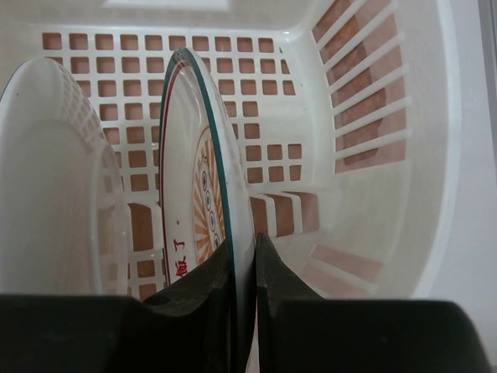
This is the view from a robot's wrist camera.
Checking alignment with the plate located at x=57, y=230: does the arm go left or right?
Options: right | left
left
